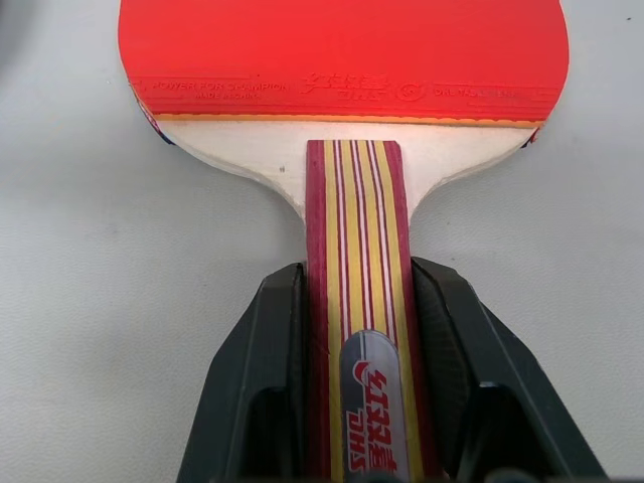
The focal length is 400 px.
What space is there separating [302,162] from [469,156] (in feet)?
0.155

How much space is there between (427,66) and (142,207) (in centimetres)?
9.5

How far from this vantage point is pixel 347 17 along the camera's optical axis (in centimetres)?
12.0

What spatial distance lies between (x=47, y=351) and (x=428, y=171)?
113 mm

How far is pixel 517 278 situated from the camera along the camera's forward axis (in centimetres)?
11.9

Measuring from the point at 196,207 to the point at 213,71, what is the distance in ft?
0.128

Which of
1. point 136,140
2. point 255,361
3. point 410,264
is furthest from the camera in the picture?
point 136,140

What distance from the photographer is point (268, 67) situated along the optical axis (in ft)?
0.373

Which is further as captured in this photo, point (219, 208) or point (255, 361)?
point (219, 208)

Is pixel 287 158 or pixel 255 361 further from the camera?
pixel 287 158

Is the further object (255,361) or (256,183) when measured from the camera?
(256,183)

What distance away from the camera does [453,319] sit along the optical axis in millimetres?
67

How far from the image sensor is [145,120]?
122 millimetres

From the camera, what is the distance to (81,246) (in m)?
0.116

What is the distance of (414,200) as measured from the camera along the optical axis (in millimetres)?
105

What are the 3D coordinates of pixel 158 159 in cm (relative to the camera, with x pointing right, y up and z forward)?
(-4.8, 2.5, 12.0)

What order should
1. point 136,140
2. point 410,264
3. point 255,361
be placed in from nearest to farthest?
point 255,361
point 410,264
point 136,140

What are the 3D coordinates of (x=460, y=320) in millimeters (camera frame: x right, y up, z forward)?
(24, -13, 66)

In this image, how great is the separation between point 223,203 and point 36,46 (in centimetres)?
8.6

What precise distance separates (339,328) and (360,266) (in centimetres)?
1.5

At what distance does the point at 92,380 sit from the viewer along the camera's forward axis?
0.103m

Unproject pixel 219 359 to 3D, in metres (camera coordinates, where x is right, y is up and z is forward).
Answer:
(-0.016, -0.019, 0.065)

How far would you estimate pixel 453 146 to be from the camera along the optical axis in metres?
0.112
